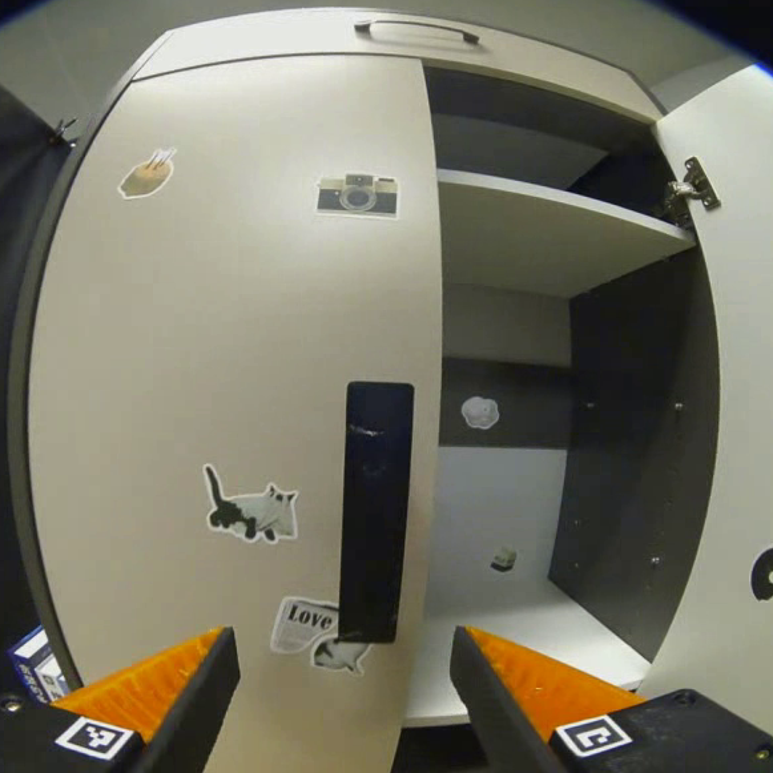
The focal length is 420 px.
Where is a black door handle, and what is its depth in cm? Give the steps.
Pixel: (377, 401)
Opposite edges: (342, 511), (405, 514)
Apparent span = √((405 - 342)² + (514 - 511)²) = 63 px
Real span ≈ 2.8 cm
Depth = focal length × real span / apparent span = 420 × 2.8 / 63 = 18.7 cm
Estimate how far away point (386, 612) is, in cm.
19.1
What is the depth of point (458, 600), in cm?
48.5
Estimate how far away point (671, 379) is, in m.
0.296
